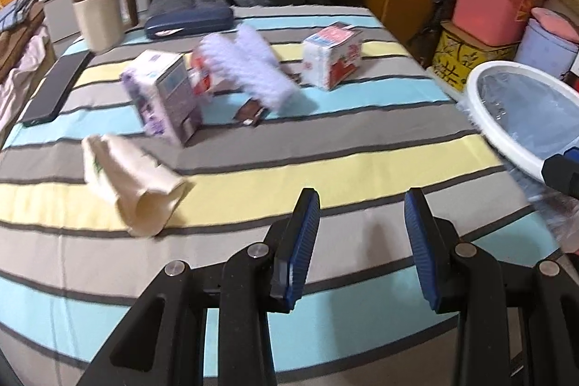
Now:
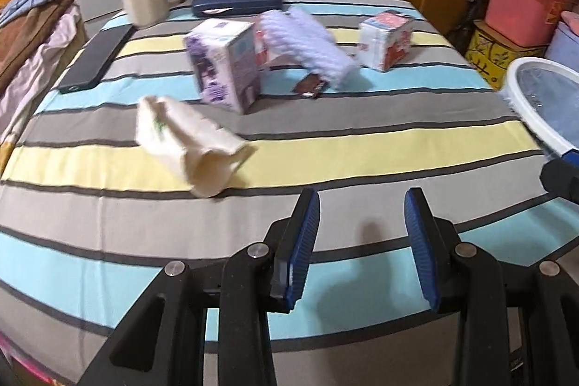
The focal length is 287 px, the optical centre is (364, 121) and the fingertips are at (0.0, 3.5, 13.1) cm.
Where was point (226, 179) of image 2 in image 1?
[166, 218]
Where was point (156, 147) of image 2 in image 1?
[97, 190]
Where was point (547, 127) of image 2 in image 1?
[509, 139]
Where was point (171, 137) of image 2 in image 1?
[107, 182]
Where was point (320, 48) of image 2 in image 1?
[257, 72]
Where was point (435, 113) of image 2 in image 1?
[383, 133]
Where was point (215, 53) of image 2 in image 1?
[147, 90]
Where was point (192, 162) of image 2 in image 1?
[130, 204]
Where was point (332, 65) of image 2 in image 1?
[268, 91]
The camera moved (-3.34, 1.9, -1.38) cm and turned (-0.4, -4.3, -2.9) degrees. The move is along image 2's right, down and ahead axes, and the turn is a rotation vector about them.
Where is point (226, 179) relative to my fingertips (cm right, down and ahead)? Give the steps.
Same point in image 1: (166, 218)
Lens distortion: too large to triangulate
Depth ~ 18.2 cm
Right of the camera ~ -9.7 cm
Down from the camera ~ 4.1 cm
From the fingertips = (right, down, depth) - fingertips = (-9.7, 4.1, 18.2) - (0.0, 3.5, 13.1) = (-9.7, 0.6, 5.1) cm
If I closed now, would that point be between the fingertips? no
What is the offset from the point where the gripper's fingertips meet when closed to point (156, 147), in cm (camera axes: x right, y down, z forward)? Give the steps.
Same point in image 1: (97, 190)
Lens distortion: too large to triangulate
Depth ~ 15.0 cm
Right of the camera ~ -13.5 cm
Down from the camera ~ 1.7 cm
From the fingertips = (right, down, depth) - fingertips = (-13.5, 1.7, 15.0) - (0.0, 3.5, 13.1) = (-13.5, -1.8, 1.9) cm
If I closed now, would that point be between the fingertips? no
